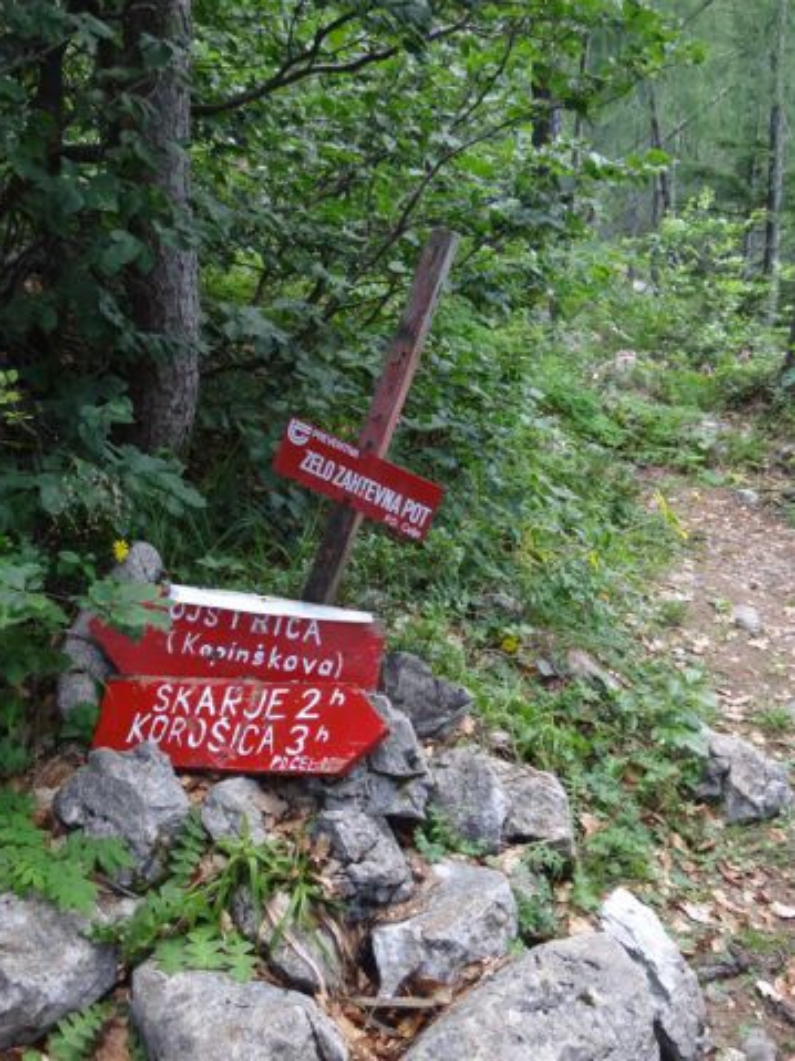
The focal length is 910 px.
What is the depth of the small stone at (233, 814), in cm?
299.8
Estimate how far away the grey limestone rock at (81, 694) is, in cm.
317.8
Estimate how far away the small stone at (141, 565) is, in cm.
346.3
